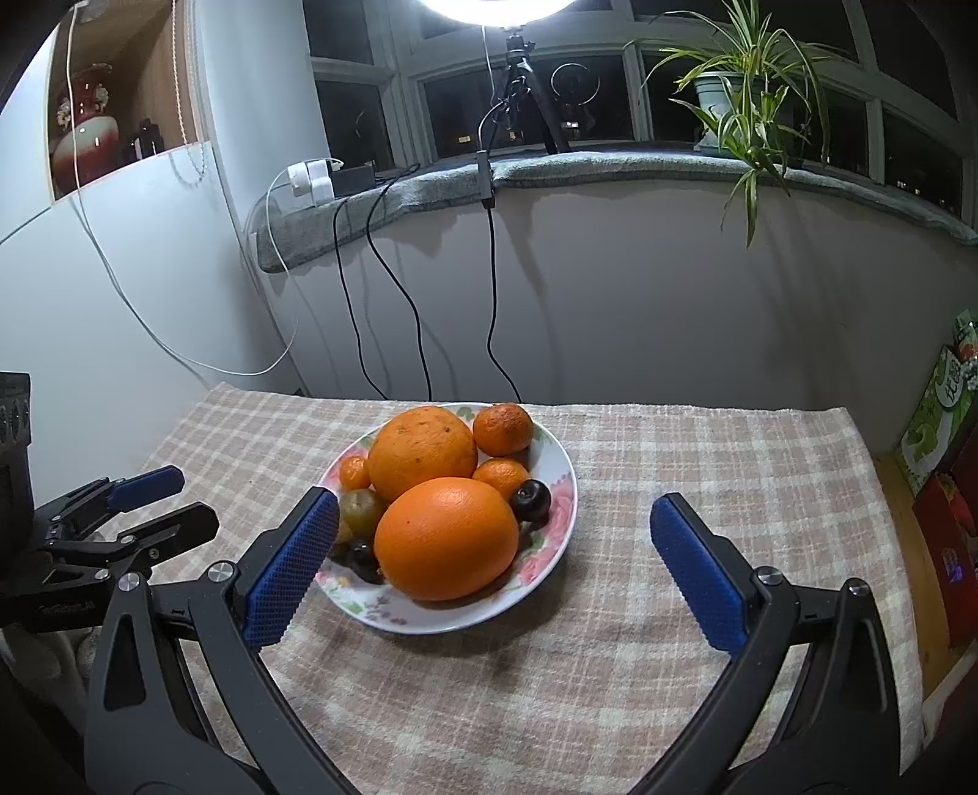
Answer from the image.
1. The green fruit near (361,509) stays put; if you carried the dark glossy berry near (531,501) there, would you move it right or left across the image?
Left.
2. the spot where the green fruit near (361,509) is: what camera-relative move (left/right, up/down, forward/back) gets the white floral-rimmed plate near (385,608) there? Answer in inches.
Left by 1.0 in, up by 1.7 in, forward by 1.8 in.
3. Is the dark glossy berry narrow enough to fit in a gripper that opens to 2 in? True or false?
True.
